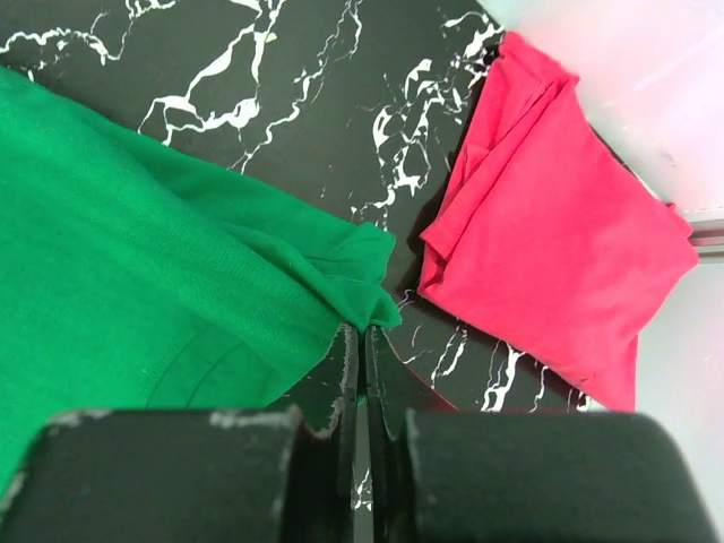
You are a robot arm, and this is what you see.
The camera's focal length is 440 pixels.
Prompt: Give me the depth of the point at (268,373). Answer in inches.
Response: 9.7

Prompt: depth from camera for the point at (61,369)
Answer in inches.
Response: 8.3

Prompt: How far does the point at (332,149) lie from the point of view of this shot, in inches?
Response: 10.8

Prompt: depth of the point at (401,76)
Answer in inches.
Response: 11.7

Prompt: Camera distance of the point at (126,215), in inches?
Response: 7.7

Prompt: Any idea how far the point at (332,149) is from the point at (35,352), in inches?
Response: 7.4

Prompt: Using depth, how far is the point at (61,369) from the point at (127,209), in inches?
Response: 3.4

